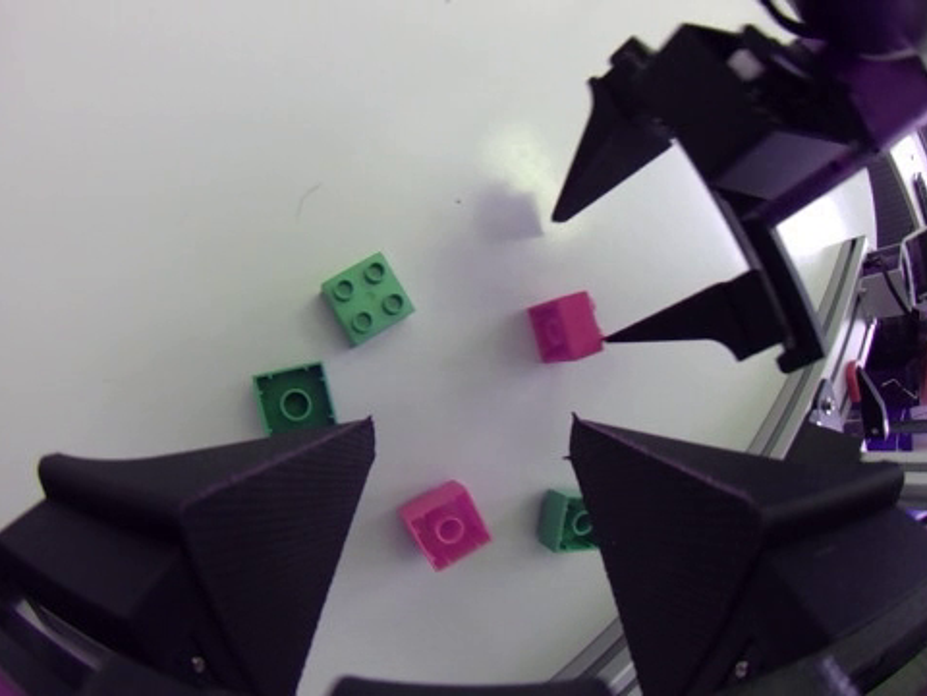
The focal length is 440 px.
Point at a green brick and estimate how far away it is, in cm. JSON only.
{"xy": [369, 302], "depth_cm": 18.7}
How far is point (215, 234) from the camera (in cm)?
18.5
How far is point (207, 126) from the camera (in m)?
0.189
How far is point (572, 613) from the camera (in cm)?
21.9
